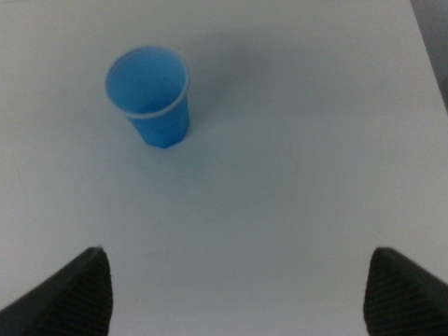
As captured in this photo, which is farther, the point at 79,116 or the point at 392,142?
the point at 79,116

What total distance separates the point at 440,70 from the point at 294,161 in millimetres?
403

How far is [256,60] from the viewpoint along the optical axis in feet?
1.493

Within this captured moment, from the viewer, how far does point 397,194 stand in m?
0.374

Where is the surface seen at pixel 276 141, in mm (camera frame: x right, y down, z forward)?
(50, -26, 407)

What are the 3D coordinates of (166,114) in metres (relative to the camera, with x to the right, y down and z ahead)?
(-0.046, -0.043, 0.337)

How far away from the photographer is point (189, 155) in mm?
404

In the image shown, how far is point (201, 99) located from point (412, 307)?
14.20 inches

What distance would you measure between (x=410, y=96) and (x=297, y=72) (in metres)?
0.111

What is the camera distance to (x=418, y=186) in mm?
377

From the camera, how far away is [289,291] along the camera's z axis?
340mm

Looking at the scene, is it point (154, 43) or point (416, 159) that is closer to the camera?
point (416, 159)

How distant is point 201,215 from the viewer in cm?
37.5

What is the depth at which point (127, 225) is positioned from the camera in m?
0.374

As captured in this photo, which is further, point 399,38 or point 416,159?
point 399,38

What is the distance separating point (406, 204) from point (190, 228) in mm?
187

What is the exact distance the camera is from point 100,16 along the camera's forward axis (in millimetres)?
500
